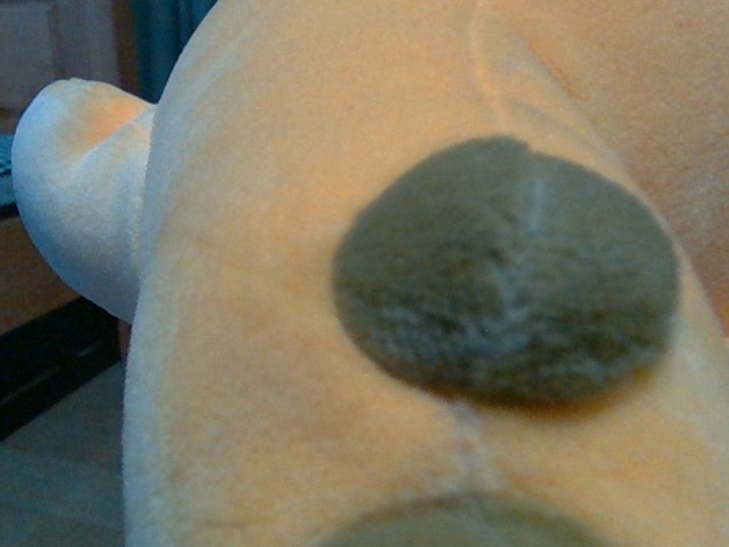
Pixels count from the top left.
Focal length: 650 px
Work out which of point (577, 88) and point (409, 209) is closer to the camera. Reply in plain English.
Point (409, 209), I think.
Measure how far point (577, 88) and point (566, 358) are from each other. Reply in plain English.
approx 41 mm
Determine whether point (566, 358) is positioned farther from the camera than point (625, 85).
no
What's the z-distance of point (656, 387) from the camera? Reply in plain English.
Depth: 63 mm.
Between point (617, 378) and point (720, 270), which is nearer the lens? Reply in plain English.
Point (617, 378).
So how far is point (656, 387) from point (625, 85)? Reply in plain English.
~43 mm
